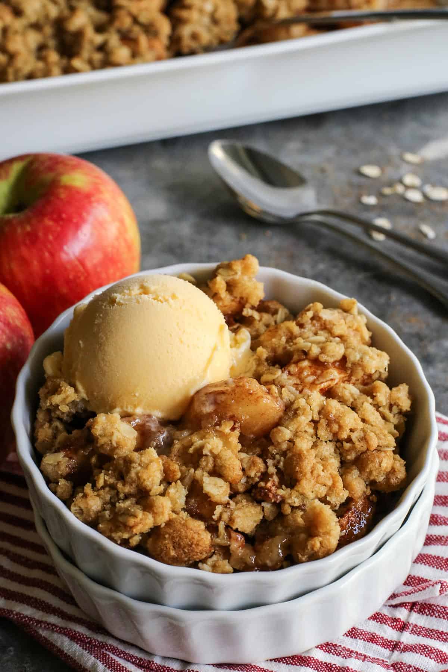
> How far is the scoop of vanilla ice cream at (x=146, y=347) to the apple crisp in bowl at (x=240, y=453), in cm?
approximately 4.4 cm
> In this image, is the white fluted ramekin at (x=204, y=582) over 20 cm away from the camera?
yes
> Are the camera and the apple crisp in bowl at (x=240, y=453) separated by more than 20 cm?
yes
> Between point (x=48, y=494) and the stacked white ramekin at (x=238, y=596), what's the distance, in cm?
approximately 6.2 cm
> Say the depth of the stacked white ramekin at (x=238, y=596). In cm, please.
approximately 31.9 cm
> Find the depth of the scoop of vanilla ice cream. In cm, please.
approximately 34.7 cm
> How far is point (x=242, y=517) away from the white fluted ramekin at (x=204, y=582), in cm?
approximately 2.2 cm
